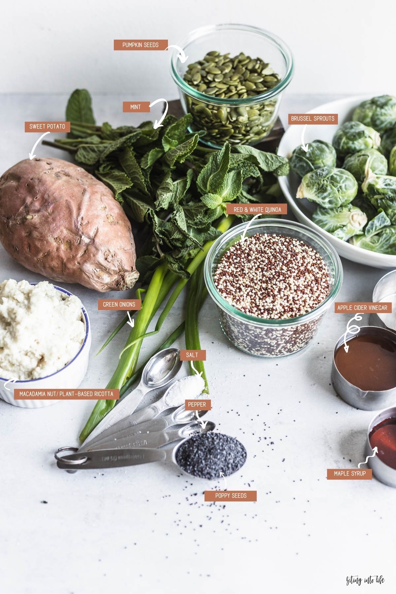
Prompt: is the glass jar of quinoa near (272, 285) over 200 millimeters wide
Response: no

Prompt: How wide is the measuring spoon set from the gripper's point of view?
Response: 61 millimeters

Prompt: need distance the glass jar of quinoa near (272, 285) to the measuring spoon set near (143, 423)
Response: 141 millimeters

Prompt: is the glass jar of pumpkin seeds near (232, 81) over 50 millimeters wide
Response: yes

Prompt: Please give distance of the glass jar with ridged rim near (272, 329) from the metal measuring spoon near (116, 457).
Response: 145 millimeters

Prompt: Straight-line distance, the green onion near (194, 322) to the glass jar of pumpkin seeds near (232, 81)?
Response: 208 millimeters

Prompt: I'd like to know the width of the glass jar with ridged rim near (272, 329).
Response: 104 millimeters

